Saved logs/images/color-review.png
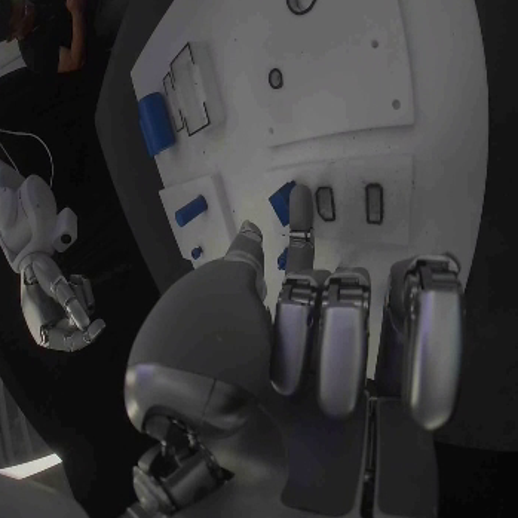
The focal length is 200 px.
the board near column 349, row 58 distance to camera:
9.0 centimeters.
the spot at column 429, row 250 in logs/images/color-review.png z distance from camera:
11.6 centimeters.
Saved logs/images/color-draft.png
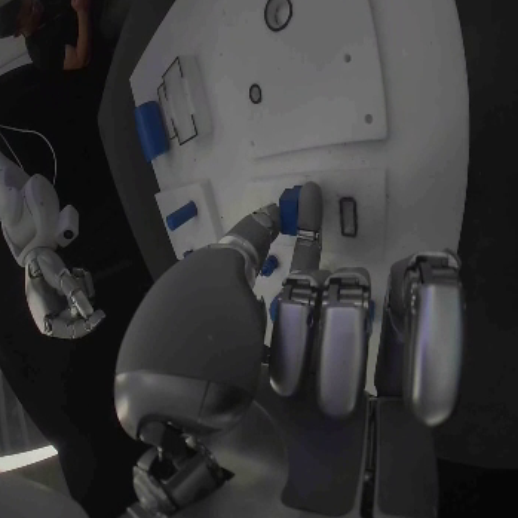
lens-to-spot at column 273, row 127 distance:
13.7 centimeters.
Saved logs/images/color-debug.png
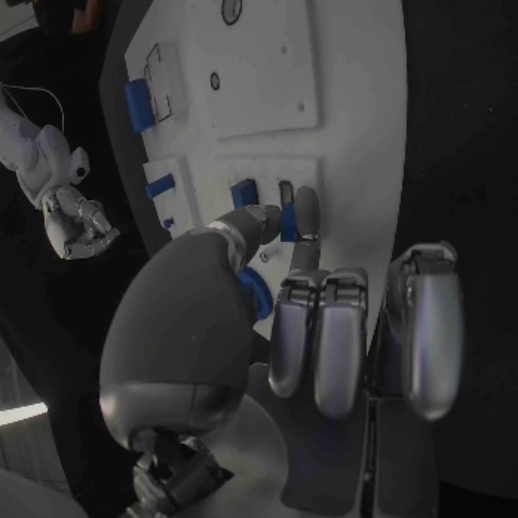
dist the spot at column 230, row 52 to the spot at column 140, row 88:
18.9 centimeters.
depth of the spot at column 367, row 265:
13.1 centimeters.
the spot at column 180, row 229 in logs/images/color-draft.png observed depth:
30.3 centimeters.
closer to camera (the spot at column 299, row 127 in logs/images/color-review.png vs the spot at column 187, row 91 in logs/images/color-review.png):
The spot at column 299, row 127 in logs/images/color-review.png.
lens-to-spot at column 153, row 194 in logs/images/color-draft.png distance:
37.1 centimeters.
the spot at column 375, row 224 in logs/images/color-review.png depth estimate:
13.1 centimeters.
